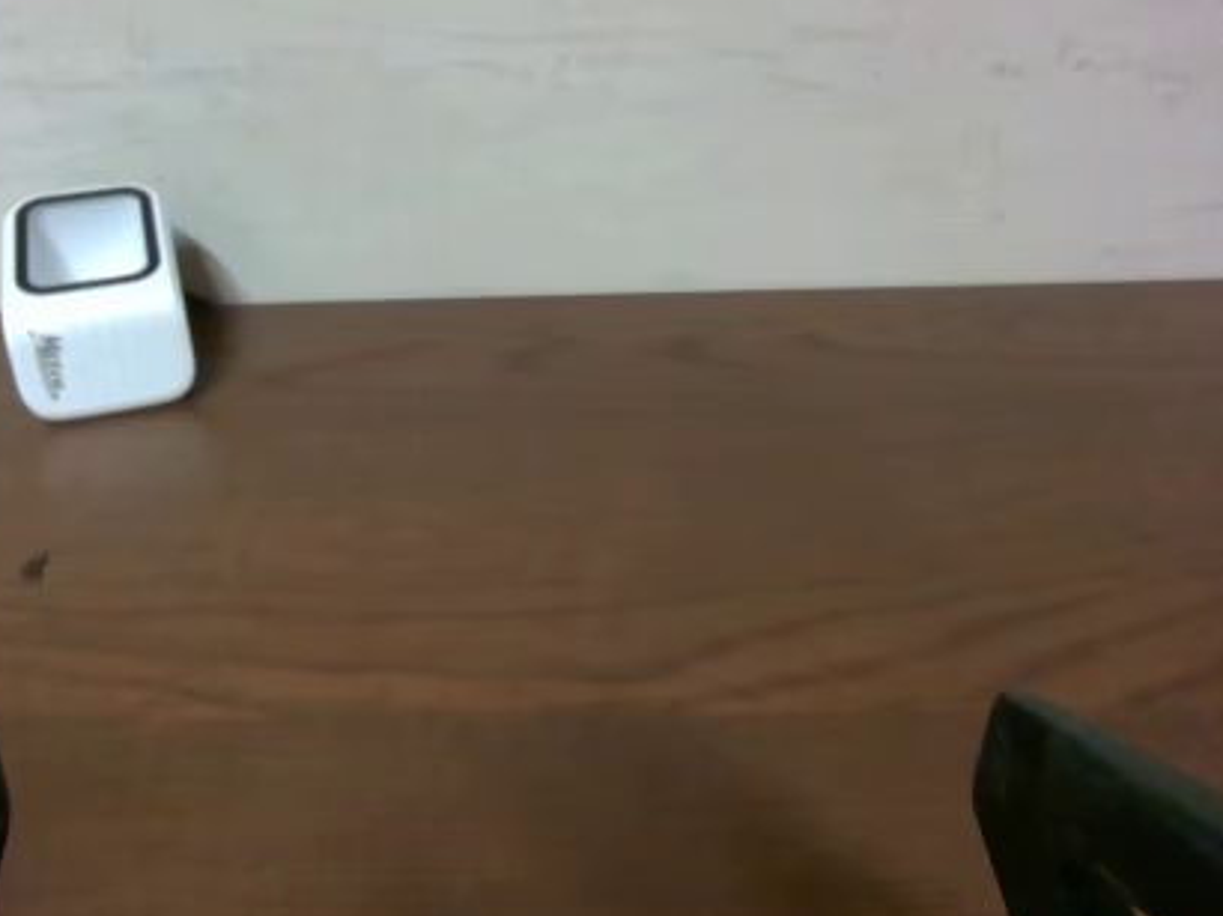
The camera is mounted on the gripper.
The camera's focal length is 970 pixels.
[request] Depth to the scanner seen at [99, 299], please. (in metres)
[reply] 0.476
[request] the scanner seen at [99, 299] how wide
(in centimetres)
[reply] 8.7
